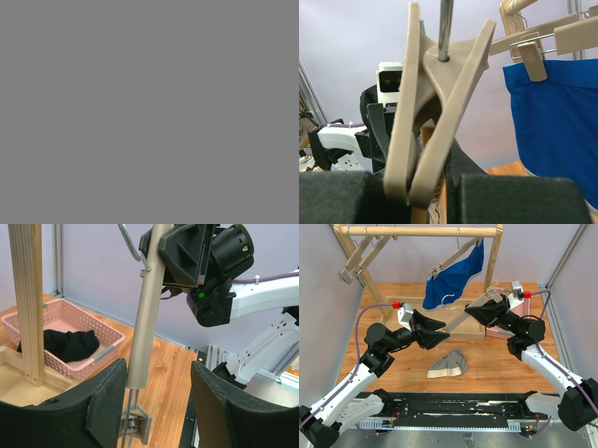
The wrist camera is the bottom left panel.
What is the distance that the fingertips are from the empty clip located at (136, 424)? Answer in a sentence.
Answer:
The straight-line distance between the gripper tips and the empty clip located at (136, 424) is 51 millimeters.
